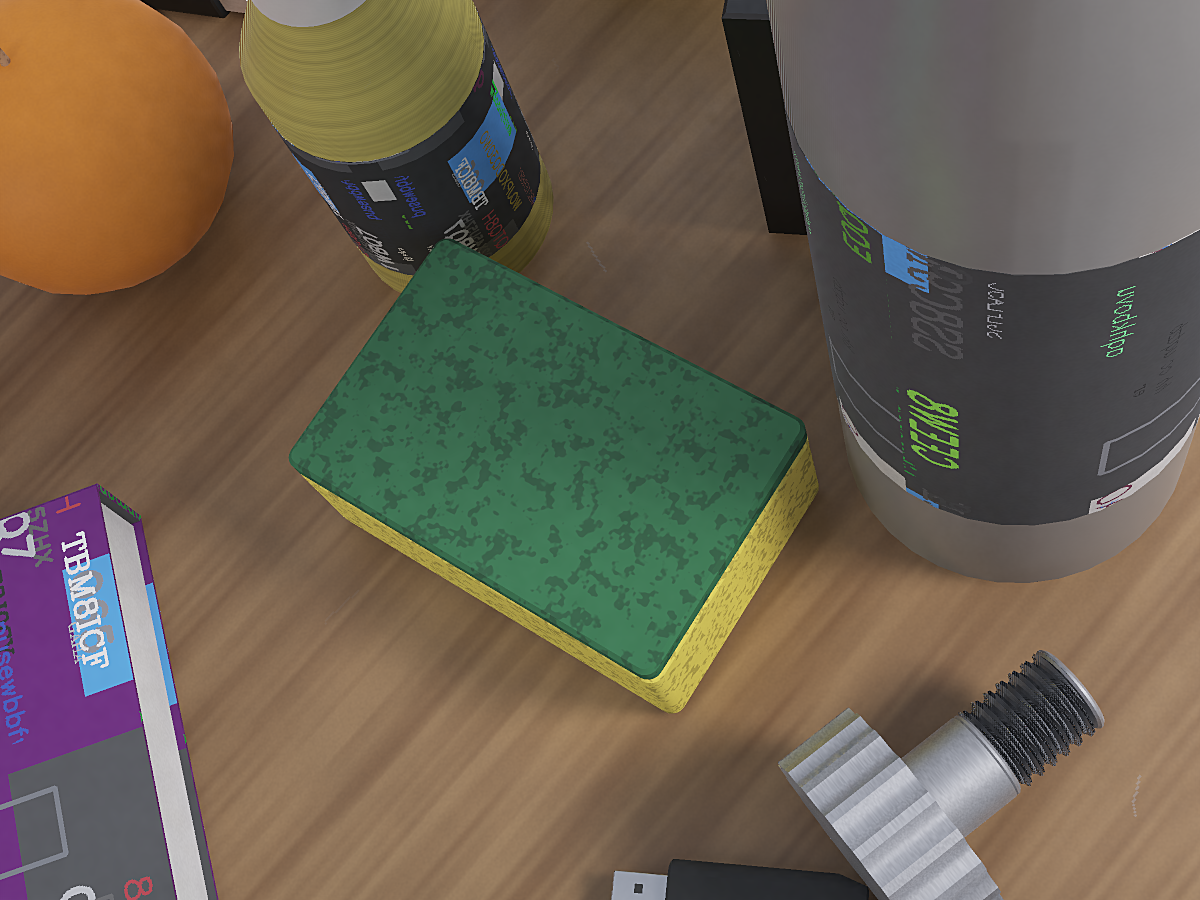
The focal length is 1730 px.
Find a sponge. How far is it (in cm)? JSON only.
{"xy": [562, 470], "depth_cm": 36.8}
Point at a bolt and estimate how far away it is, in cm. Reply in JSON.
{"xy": [938, 782], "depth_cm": 33.4}
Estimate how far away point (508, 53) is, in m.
0.456
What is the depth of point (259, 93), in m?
0.364
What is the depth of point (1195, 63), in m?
0.203
